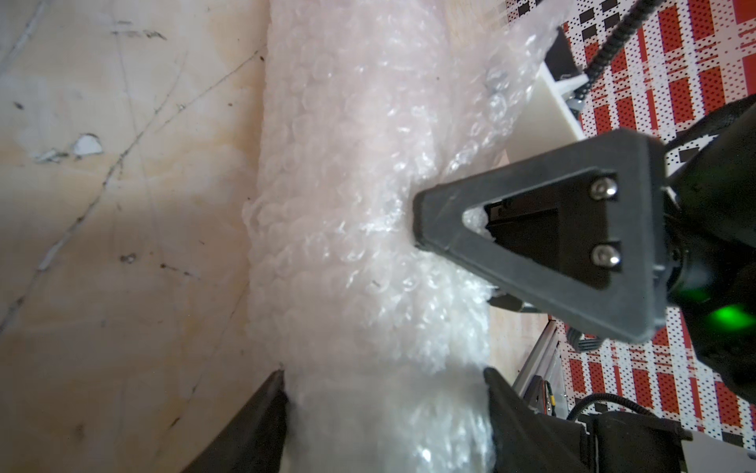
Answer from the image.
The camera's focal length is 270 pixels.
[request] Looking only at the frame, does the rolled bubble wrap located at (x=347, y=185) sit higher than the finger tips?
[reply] Yes.
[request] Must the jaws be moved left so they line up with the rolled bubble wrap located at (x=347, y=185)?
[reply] yes
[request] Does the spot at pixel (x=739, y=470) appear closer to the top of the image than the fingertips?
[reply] No.
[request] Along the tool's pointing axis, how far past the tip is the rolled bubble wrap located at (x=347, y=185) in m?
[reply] Around 0.018 m forward.
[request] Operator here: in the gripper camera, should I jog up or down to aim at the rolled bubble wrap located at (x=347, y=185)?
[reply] Should be up.
